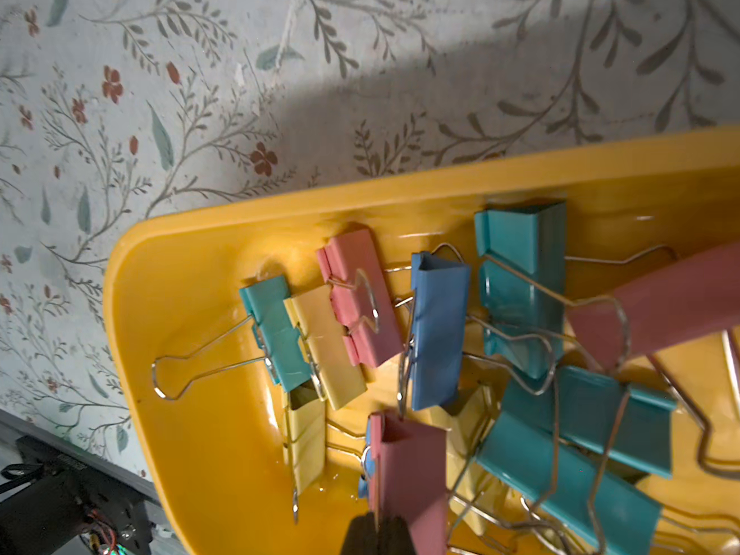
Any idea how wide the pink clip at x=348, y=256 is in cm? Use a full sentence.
To grasp the pink clip at x=348, y=256, the gripper must open about 2.4 cm.

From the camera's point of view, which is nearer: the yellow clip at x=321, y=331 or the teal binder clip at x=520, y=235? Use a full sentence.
Between the yellow clip at x=321, y=331 and the teal binder clip at x=520, y=235, the one closer to the camera is the teal binder clip.

